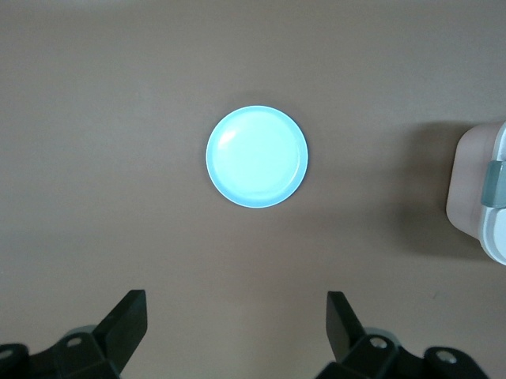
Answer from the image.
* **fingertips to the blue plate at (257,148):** 0.43 meters.
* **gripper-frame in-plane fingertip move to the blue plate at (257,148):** 0.01 meters right; 0.11 meters up.
